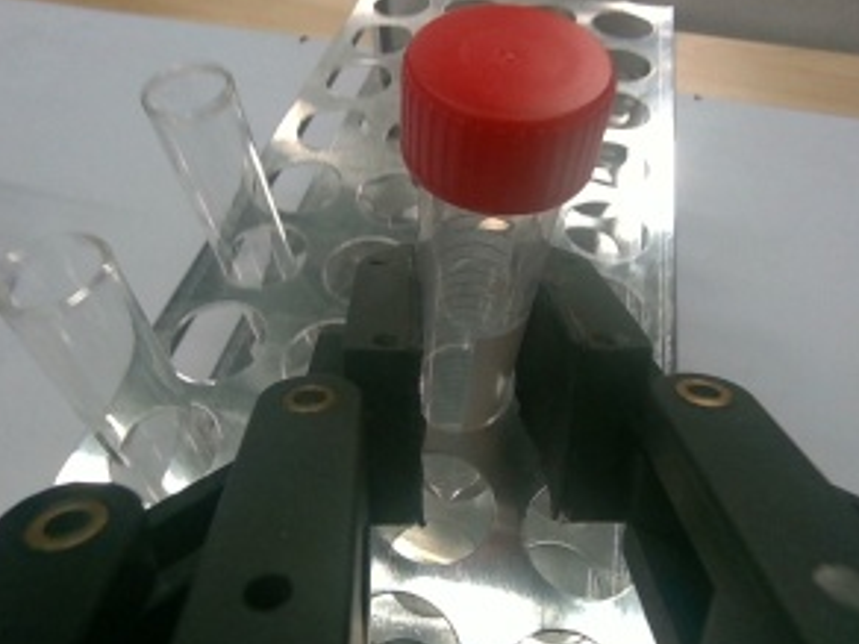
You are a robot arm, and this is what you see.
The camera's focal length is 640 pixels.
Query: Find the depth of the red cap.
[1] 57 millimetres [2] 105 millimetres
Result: [1]
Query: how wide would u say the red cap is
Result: 19 millimetres
